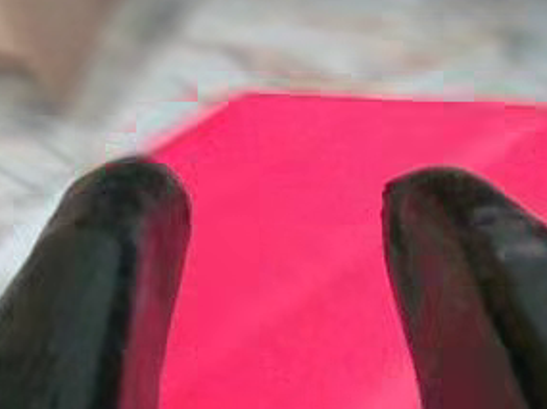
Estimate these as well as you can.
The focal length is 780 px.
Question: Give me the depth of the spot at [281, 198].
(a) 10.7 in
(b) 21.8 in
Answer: (a)

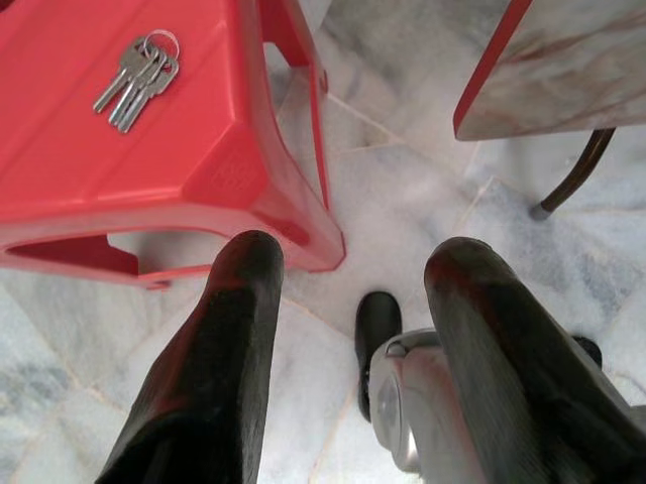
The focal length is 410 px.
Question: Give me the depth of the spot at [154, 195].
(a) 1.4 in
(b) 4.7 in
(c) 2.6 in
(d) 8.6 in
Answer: (d)

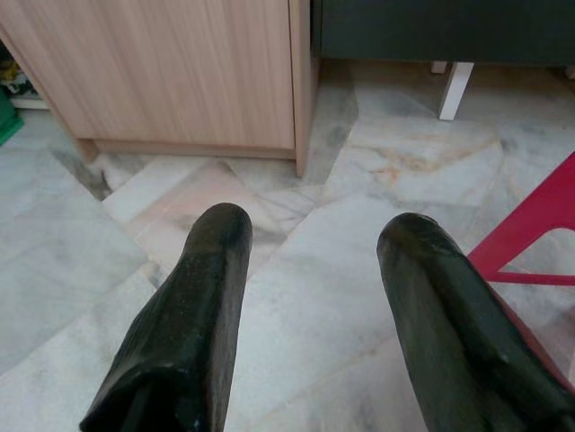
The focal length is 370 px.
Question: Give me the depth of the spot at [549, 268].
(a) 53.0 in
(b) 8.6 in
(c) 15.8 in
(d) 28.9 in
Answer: (d)

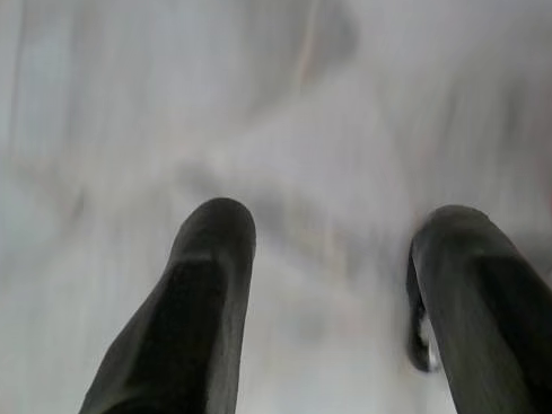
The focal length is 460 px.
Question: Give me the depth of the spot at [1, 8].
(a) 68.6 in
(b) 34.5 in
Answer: (b)

